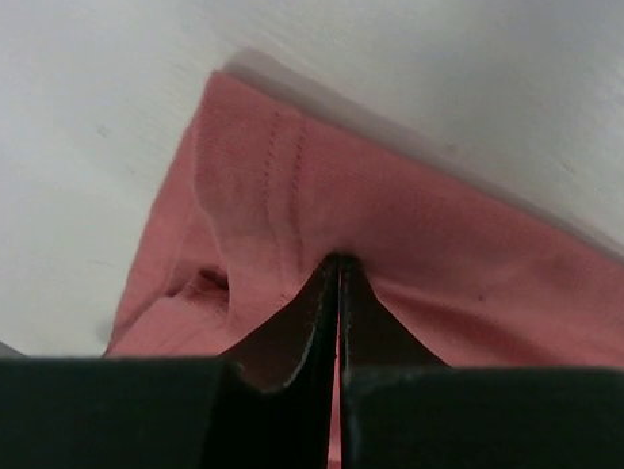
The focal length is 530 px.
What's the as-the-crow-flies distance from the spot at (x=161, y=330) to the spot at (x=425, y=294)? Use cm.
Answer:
Around 11.1 centimeters.
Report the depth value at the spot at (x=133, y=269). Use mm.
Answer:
Around 198 millimeters.
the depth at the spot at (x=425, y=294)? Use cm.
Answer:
Around 14.2 centimeters.
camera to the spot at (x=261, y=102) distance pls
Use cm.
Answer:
Around 12.2 centimeters.
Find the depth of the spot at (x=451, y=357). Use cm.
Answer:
Around 15.0 centimeters.
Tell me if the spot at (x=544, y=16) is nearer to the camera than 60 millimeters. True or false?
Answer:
False.
